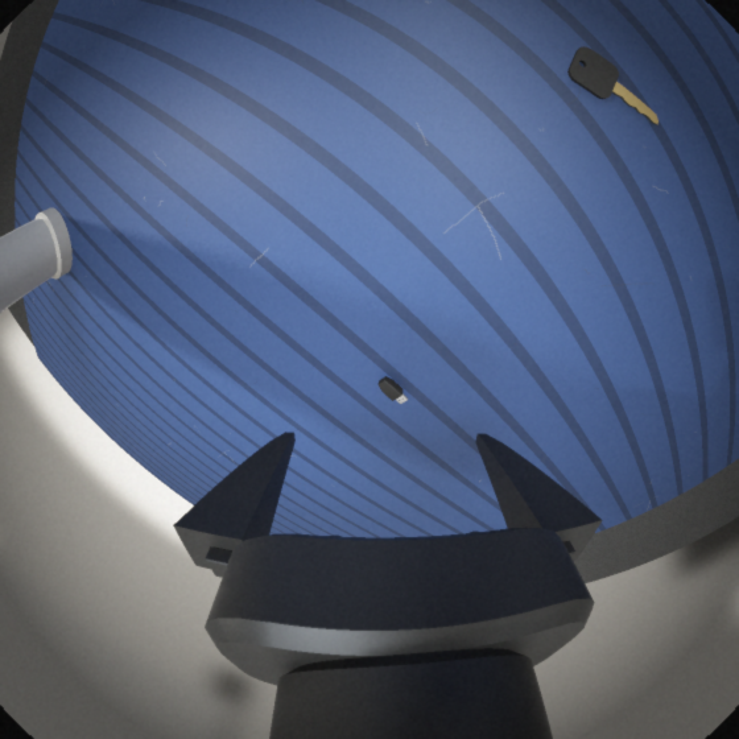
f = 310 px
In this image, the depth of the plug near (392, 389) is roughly 22.0 centimeters.
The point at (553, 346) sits 17.6 centimeters from the camera.
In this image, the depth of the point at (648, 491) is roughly 23.6 centimeters.
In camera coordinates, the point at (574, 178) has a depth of 11.5 centimeters.
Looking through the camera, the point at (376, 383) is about 23.0 centimeters away.
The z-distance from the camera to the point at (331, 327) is 21.0 centimeters.
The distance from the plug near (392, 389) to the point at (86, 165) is 35.3 centimeters.
